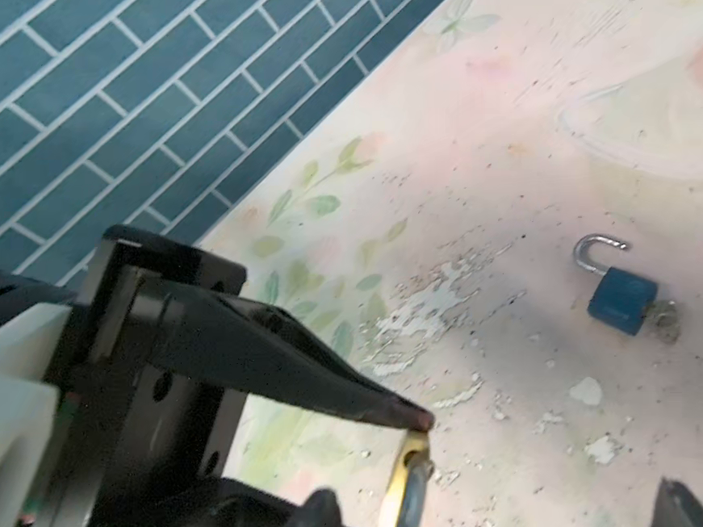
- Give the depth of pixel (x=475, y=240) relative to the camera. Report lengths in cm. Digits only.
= 45.8
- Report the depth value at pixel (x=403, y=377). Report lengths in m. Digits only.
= 0.433
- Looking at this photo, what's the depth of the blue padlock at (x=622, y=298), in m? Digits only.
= 0.337
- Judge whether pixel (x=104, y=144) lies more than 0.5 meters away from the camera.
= yes
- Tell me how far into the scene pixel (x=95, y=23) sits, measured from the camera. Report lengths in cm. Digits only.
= 62.8
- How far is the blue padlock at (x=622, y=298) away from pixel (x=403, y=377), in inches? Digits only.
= 7.0
